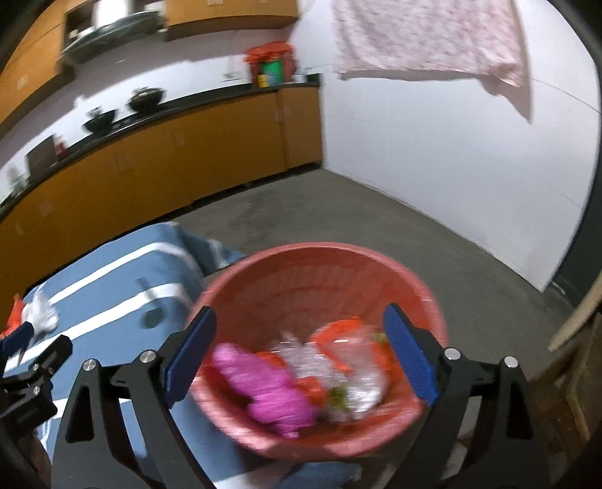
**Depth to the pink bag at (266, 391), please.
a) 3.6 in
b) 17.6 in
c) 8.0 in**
c

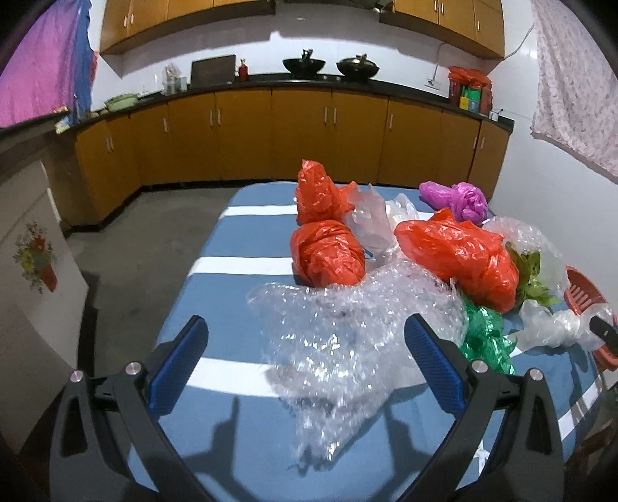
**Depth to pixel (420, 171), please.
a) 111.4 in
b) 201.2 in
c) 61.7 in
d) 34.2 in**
c

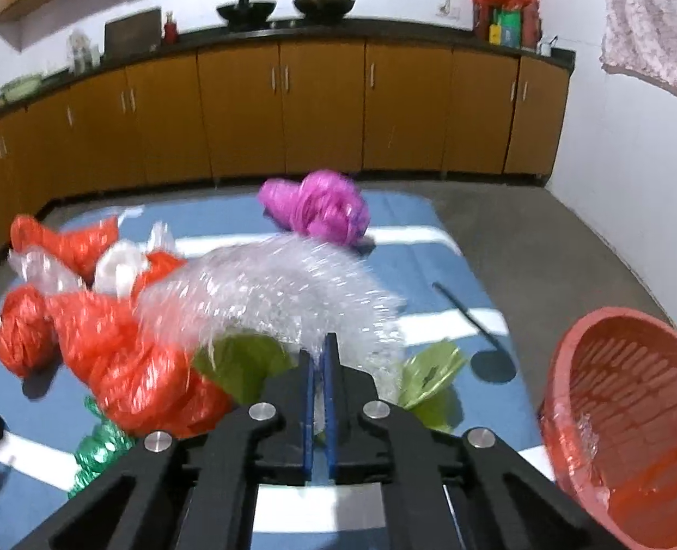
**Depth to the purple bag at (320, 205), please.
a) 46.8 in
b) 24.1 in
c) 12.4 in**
c

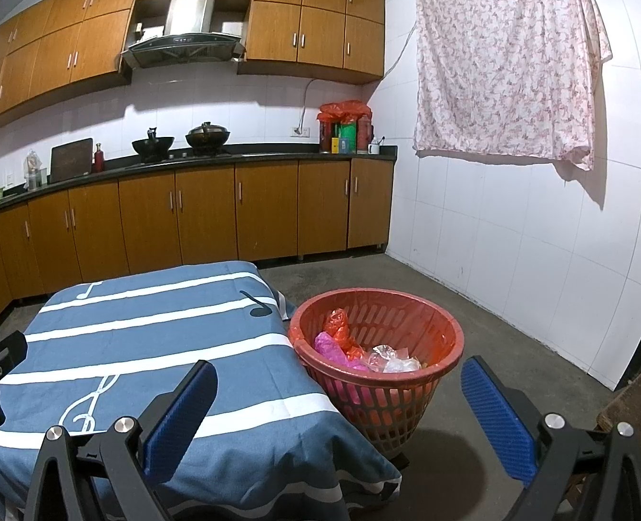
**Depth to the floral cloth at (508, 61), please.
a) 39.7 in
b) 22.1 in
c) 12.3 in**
a

